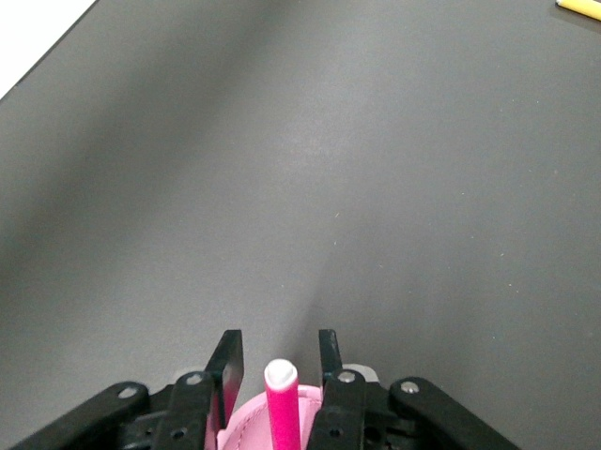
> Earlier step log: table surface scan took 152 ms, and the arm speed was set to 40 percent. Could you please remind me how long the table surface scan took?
152 ms
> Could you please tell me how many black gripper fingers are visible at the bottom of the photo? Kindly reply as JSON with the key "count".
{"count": 2}
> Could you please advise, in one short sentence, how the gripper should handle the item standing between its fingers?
Please close the fingers gently around its sides and keep it upright.
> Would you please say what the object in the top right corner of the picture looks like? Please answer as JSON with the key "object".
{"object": "end of a yellow, stick-shaped object"}
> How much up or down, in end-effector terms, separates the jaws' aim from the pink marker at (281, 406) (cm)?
Down by 0.6 cm
